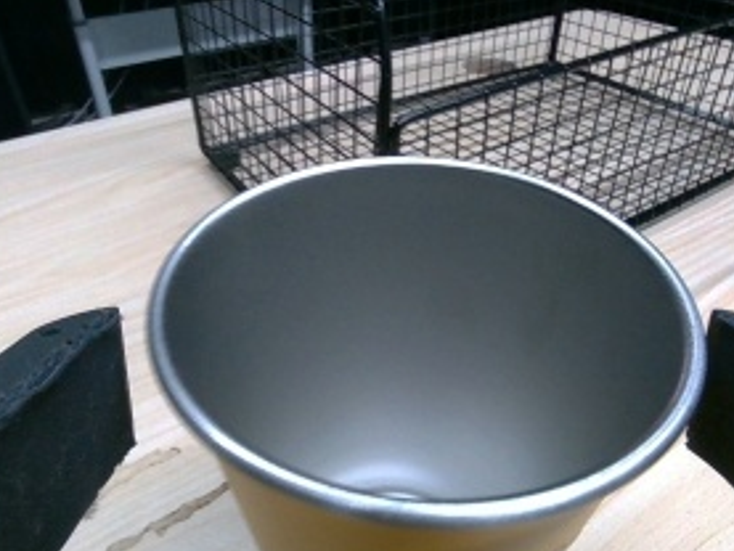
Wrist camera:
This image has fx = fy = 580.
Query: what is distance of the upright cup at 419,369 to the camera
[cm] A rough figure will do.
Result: The depth is 15 centimeters.
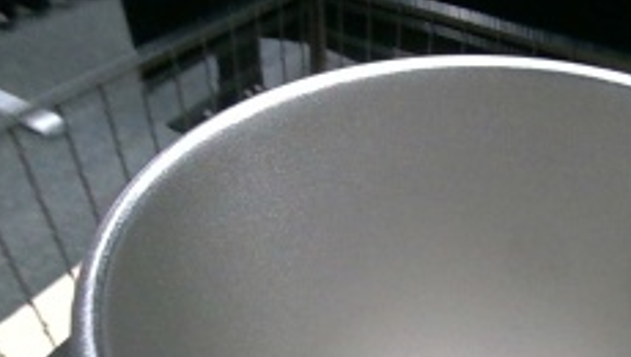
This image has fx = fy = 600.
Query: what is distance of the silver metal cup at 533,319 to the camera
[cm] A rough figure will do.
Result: The depth is 10 centimeters.
